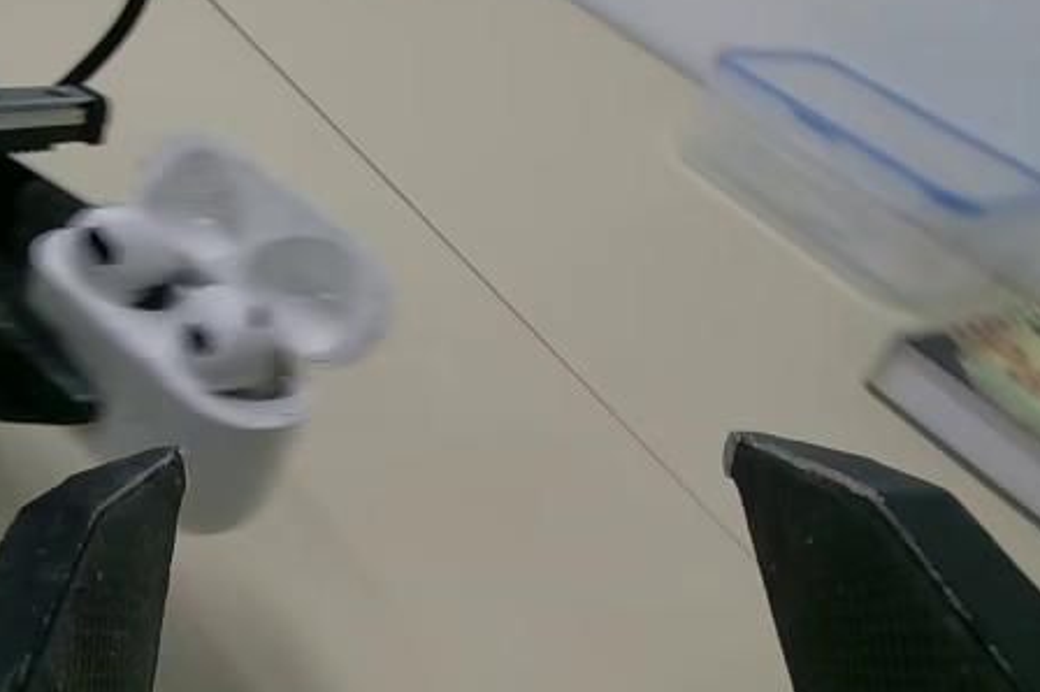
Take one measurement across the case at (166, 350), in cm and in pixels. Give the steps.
Actual size ~ 4.7 cm
Edges: (92, 432), (302, 202)
Apparent size = sqrt((302 - 92)**2 + (432 - 202)**2) = 311 px
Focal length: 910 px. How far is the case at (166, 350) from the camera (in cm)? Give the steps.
Depth = focal length * actual size / apparent size = 910 * 4.7 / 311 = 13.8 cm
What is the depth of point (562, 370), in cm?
40.7
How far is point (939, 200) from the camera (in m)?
0.51
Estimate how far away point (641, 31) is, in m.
0.83
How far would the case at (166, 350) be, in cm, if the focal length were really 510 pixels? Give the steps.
Depth = focal length * actual size / apparent size = 510 * 4.7 / 311 = 7.7 cm
